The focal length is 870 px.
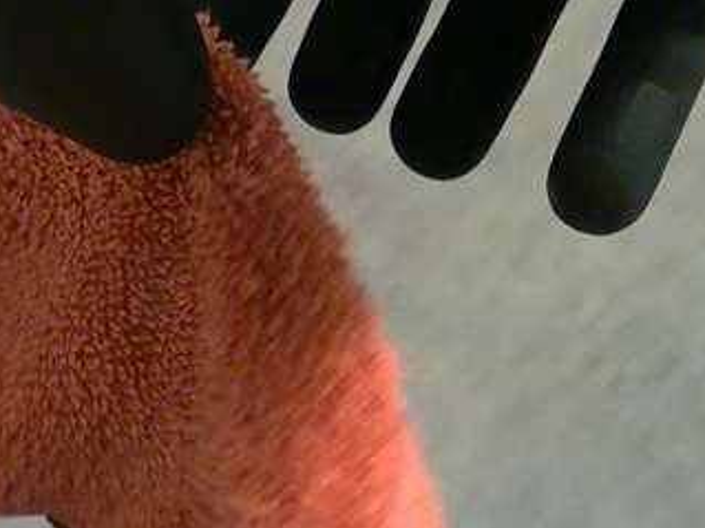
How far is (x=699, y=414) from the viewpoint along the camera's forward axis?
2.185 feet

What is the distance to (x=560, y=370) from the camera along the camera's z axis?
2.209 ft

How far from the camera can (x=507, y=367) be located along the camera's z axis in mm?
679

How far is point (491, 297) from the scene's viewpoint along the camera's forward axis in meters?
0.666

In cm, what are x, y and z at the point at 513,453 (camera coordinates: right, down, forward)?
(12.6, 14.8, 69.7)

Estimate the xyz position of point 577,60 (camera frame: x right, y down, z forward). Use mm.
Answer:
(159, -144, 612)

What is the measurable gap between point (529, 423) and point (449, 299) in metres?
0.116

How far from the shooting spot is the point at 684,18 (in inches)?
4.52

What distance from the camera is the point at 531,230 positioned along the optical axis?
0.648m

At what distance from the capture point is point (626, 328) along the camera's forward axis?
2.156ft

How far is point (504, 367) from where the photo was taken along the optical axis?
67.9 cm

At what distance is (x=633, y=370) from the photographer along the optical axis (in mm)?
665

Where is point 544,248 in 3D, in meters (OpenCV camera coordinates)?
(0.142, -0.012, 0.650)

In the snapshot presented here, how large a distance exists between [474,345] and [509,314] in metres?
0.037
